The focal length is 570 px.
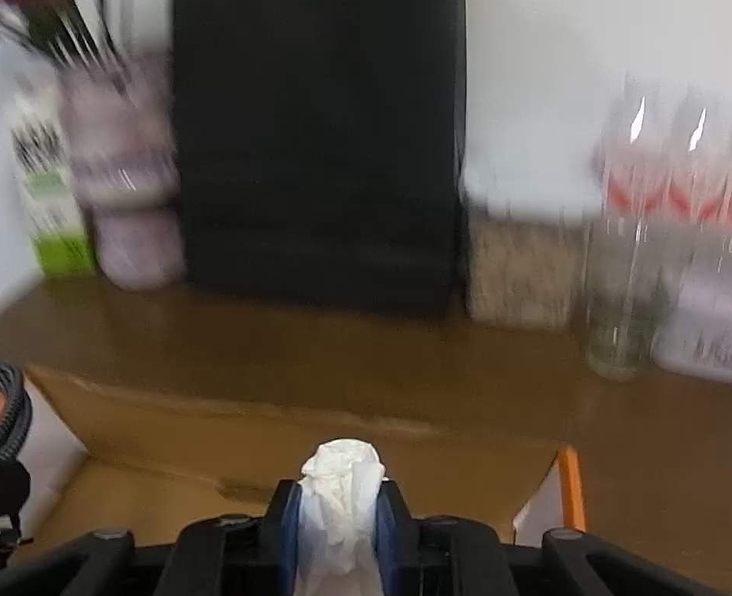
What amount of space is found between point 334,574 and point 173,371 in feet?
1.169

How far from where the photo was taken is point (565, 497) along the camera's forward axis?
240 millimetres

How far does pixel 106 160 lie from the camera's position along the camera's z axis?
49.1 cm

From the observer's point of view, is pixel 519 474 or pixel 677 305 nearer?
pixel 519 474

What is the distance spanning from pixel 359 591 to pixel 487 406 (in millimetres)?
299

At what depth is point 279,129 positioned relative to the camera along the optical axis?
458mm

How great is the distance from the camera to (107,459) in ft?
1.134

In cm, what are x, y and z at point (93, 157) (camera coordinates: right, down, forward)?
(-25.6, -14.0, 48.9)

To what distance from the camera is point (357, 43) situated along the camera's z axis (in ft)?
1.340

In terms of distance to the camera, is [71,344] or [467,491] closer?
[467,491]

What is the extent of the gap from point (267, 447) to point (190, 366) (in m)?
0.170

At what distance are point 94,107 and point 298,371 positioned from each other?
309mm

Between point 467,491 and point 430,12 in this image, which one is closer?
point 467,491

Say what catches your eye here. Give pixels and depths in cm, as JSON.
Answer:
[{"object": "crumpled white tissue", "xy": [340, 504], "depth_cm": 12.2}]

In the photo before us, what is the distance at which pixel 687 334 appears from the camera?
1.402 feet

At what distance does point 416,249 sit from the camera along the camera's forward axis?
18.56 inches

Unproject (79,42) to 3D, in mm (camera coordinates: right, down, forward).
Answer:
(-257, -243, 442)

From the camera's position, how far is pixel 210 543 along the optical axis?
8.2 cm
